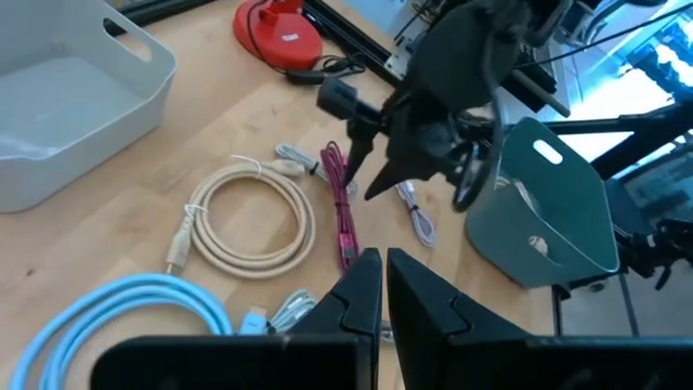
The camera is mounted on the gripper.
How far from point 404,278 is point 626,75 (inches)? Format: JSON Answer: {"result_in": 187}
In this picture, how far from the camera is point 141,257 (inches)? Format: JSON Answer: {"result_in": 12}
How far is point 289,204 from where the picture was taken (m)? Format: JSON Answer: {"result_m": 0.42}
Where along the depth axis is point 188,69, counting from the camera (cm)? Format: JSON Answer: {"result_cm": 46}
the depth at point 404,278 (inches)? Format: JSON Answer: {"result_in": 3}
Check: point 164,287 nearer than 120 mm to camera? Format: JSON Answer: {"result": false}
